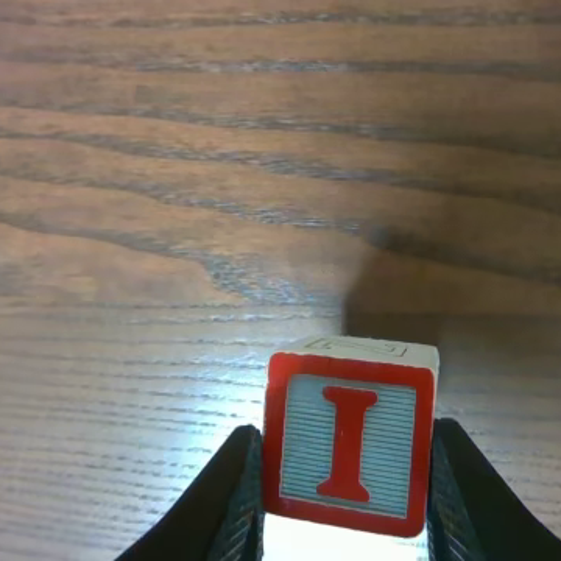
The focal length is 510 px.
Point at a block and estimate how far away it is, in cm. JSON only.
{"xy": [349, 391], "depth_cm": 8.3}
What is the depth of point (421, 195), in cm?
12.8
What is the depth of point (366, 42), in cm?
12.8
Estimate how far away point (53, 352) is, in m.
0.15
